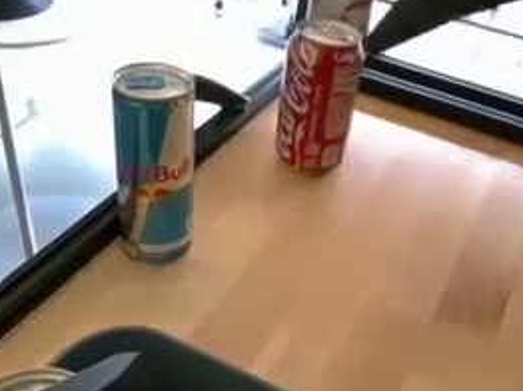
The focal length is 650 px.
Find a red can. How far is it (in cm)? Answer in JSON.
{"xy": [322, 54], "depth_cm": 51.8}
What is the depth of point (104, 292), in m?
0.450
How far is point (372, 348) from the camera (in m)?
0.444
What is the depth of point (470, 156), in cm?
64.9
